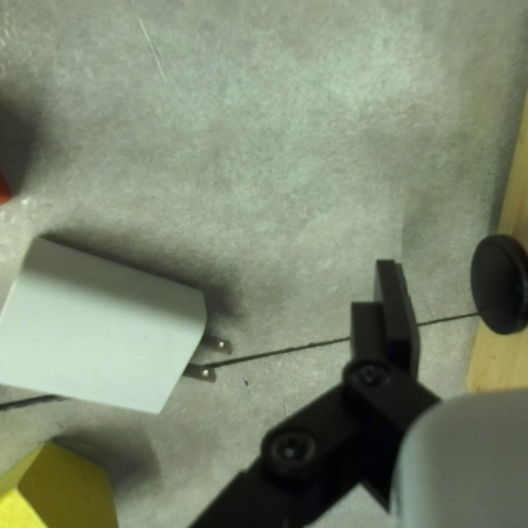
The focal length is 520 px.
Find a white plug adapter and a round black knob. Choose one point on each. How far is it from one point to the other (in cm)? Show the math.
White plug adapter: pixel (96, 327), depth ≈ 14.6 cm
Round black knob: pixel (503, 283), depth ≈ 16.4 cm
Difference across the image ≈ 12.0 cm
Depth difference = 16.4 − 14.6 = 1.8 cm
Straight-line distance = √(difference across the image² + depth difference²) = √(12.0² + 1.8²) = 12.1 cm
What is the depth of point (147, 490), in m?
0.216
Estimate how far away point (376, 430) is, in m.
0.101
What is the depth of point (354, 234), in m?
0.186
